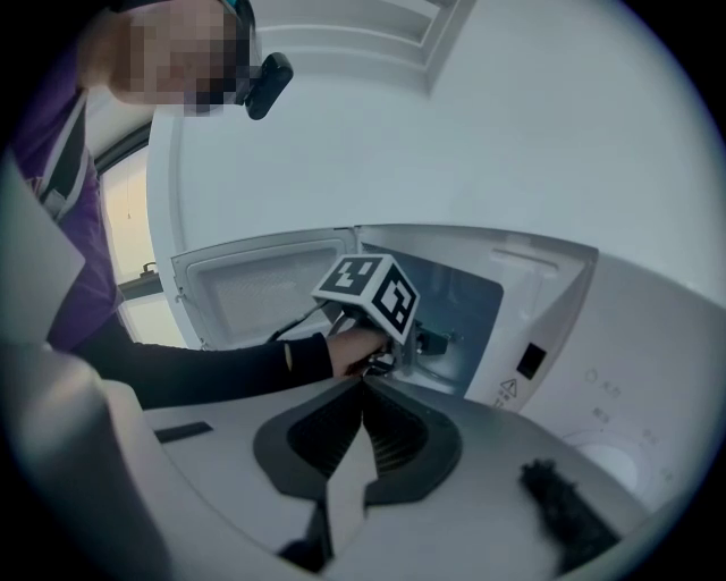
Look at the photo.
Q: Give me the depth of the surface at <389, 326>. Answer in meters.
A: about 0.146 meters
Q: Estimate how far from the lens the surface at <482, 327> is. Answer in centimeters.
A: about 34.1 centimeters
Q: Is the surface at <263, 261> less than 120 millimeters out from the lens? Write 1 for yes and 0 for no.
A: 0
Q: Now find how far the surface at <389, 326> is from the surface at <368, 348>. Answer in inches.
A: about 1.8 inches
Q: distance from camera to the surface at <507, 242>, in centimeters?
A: about 7.7 centimeters
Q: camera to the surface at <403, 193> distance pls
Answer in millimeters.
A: about 553 millimeters
